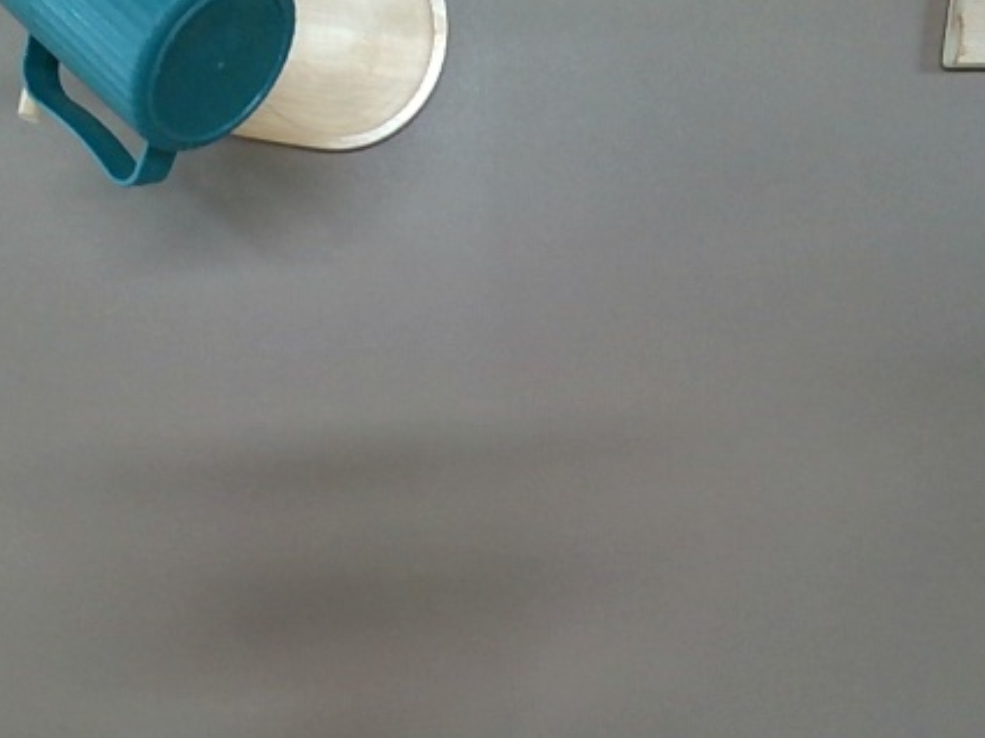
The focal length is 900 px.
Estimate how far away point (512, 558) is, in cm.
64.3
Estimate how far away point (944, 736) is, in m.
0.697
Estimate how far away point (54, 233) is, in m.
0.571
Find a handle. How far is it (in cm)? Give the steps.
Position in the image: (128, 170)
Edge pixels: (23, 66), (158, 180)
Size in pixels = √((158 - 23)² + (180 - 66)²) = 177 px
Real size ≈ 7.5 cm
Distance from the camera = focal length · real size / size in pixels = 900 · 7.5 / 177 = 38.1 cm
